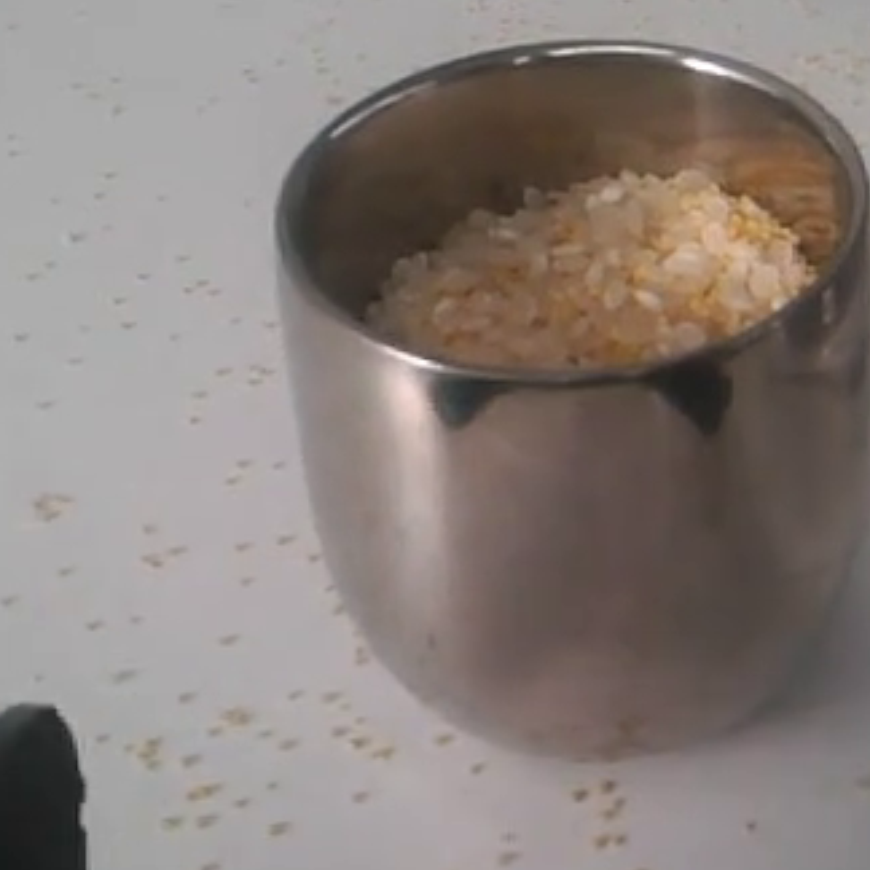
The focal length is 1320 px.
fingertips to the small steel cup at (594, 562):
3.2 cm.
the rice forward offset from the fingertips along the approach axis:
7.1 cm.
the rice lateral position vs fingertips:
Right 0.7 cm.
Up/down to aim the gripper at the rice (camera frame):
Up.
